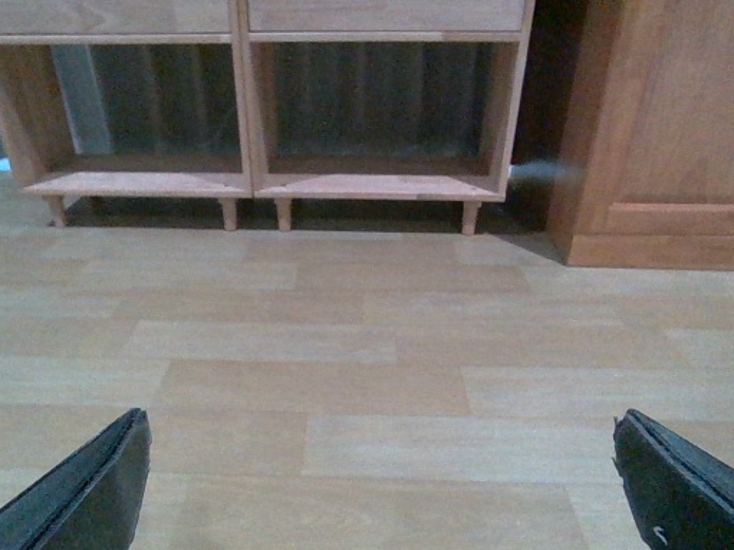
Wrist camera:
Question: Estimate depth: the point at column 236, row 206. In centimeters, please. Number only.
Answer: 145

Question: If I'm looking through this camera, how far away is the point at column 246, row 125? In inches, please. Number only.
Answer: 53

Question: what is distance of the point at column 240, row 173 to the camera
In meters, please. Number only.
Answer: 1.50

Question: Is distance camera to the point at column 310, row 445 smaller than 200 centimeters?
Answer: yes

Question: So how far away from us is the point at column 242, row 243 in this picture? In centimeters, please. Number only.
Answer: 130

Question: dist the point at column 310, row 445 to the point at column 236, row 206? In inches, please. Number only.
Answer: 32

